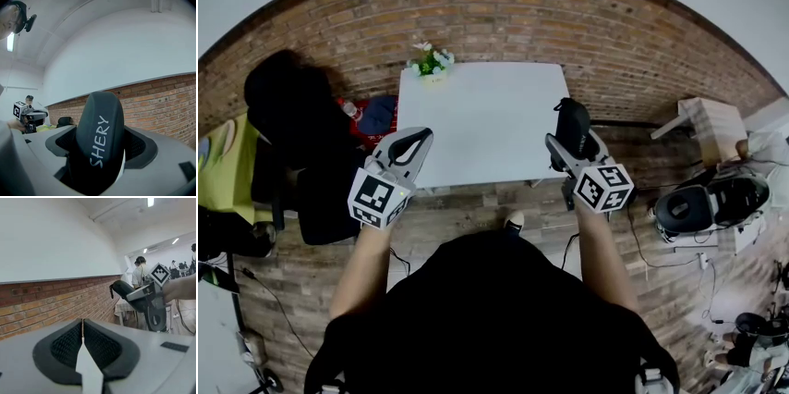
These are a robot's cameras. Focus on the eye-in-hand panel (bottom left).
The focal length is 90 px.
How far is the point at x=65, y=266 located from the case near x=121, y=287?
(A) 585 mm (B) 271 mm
A

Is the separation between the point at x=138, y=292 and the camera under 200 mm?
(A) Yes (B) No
B

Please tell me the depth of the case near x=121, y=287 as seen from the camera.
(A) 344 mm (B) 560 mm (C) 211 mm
A

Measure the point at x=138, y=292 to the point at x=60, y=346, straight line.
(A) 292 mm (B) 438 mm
A

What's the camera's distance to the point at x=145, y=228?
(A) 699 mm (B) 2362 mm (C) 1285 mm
B

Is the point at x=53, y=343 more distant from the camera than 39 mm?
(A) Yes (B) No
A

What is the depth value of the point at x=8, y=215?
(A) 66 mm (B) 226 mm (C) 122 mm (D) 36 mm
B

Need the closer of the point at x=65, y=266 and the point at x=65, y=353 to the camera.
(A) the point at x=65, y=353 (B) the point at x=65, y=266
A

